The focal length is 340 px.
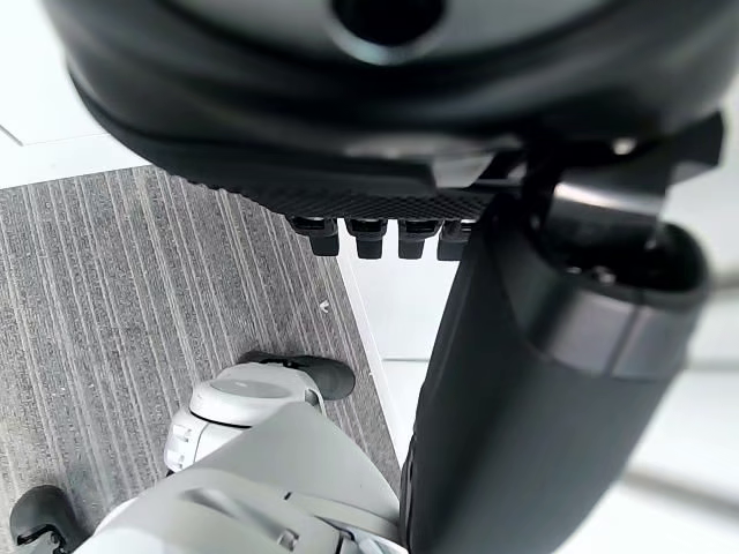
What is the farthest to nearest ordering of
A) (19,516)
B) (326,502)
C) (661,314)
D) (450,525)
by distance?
(19,516), (326,502), (450,525), (661,314)

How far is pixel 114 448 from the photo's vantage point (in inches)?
20.68

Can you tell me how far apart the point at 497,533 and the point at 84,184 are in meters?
0.74

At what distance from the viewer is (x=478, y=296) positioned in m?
0.06

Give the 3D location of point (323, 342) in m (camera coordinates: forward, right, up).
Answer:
(0.609, -0.108, -0.084)

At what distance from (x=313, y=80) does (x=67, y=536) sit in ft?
2.33

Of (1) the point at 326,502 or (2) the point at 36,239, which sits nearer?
(1) the point at 326,502

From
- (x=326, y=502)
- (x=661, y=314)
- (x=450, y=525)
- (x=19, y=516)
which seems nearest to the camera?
(x=661, y=314)

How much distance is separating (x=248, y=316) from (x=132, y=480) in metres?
0.30

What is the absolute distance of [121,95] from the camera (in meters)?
0.05

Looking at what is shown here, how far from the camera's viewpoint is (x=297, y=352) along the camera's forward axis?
598 millimetres

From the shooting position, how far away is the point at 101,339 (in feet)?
1.75

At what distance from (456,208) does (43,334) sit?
0.70 meters

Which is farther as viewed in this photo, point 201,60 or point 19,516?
point 19,516

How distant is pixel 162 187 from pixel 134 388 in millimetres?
329

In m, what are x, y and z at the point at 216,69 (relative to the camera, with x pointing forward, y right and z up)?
(0.045, -0.022, 0.029)

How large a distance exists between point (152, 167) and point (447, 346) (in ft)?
2.27

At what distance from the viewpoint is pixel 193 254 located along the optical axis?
1.903 ft

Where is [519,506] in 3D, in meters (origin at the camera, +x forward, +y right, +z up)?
(0.057, 0.022, -0.035)

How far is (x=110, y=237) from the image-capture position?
557 millimetres

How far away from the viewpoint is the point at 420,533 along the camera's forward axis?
0.269ft

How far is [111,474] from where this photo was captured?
522 mm

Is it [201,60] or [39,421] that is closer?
[201,60]
